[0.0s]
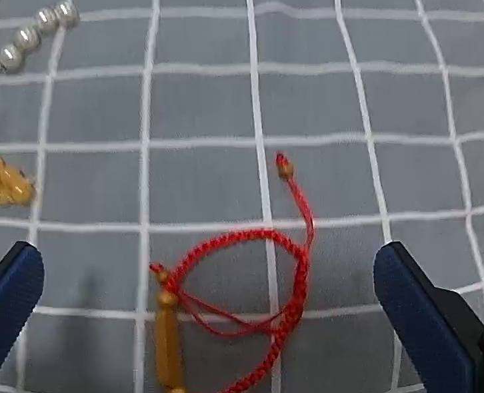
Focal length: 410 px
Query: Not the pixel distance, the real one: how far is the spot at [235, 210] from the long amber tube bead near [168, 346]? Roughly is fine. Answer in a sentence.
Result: The long amber tube bead near [168, 346] lies at a distance from the spot at [235, 210] of about 6 centimetres.
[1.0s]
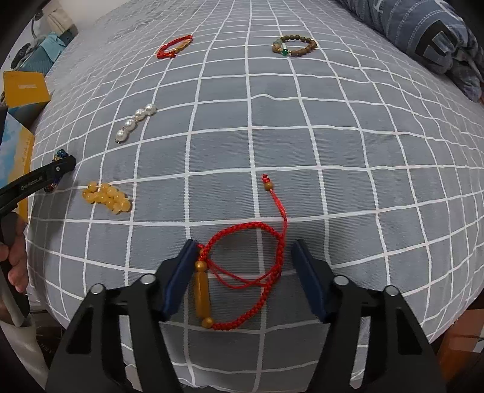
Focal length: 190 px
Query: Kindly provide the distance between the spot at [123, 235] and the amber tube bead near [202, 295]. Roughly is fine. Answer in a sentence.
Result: A straight line from the spot at [123, 235] to the amber tube bead near [202, 295] would be 8 centimetres long.
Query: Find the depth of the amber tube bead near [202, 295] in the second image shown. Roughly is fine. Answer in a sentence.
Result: Looking through the camera, the amber tube bead near [202, 295] in the second image shown is about 10 centimetres away.
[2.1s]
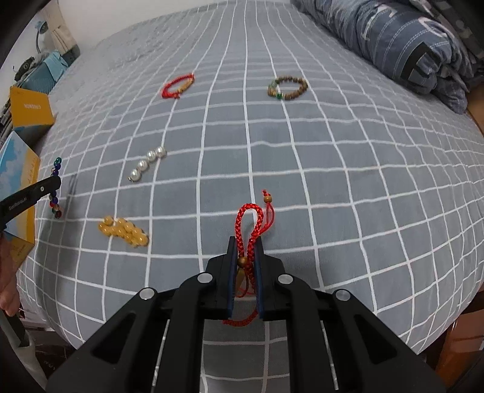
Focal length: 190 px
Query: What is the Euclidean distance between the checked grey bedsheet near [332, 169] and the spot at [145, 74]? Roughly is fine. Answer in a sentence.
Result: distance from the checked grey bedsheet near [332, 169] to the spot at [145, 74] is roughly 43 centimetres
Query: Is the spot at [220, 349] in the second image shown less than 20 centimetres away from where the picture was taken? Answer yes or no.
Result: Yes
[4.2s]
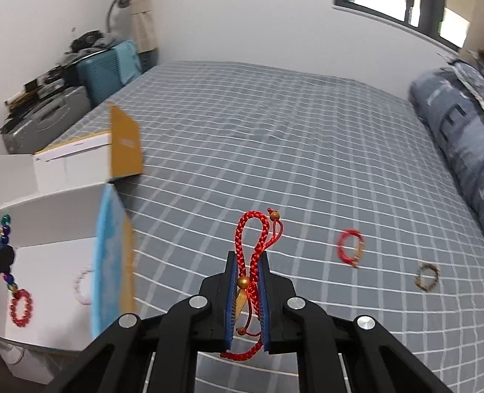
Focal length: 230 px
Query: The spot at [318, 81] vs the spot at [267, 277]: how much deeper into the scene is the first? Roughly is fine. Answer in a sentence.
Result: Measured from the camera, the spot at [318, 81] sits behind the spot at [267, 277] by 82 centimetres.
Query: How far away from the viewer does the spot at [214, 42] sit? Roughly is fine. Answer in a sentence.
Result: The range from the camera to the spot at [214, 42] is 100 centimetres.
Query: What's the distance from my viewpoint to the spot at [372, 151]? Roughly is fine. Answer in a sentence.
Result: The spot at [372, 151] has a depth from the camera of 61 centimetres.
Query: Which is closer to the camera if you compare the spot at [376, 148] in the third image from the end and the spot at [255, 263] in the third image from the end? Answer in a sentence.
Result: Looking at the spot at [376, 148] in the third image from the end and the spot at [255, 263] in the third image from the end, what sits nearer the lens is the spot at [255, 263] in the third image from the end.
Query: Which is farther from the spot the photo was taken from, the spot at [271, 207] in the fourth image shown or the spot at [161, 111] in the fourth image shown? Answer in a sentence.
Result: In terms of distance to the camera, between the spot at [271, 207] in the fourth image shown and the spot at [161, 111] in the fourth image shown the larger belongs to the spot at [161, 111] in the fourth image shown.
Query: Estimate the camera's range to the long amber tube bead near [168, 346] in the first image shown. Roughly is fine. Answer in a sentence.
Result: The z-distance from the camera to the long amber tube bead near [168, 346] in the first image shown is 14 centimetres.
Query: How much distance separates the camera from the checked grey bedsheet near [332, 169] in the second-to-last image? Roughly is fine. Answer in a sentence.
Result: The checked grey bedsheet near [332, 169] in the second-to-last image appears at a camera distance of 18 centimetres.
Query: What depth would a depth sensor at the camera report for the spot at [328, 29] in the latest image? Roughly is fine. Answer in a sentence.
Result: The camera depth at the spot at [328, 29] in the latest image is 79 centimetres.
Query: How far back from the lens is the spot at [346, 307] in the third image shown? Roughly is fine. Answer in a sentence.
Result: The spot at [346, 307] in the third image shown is at a depth of 5 centimetres.
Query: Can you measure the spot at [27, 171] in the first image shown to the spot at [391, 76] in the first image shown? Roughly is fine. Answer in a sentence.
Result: The straight-line distance between the spot at [27, 171] in the first image shown and the spot at [391, 76] in the first image shown is 18 centimetres.
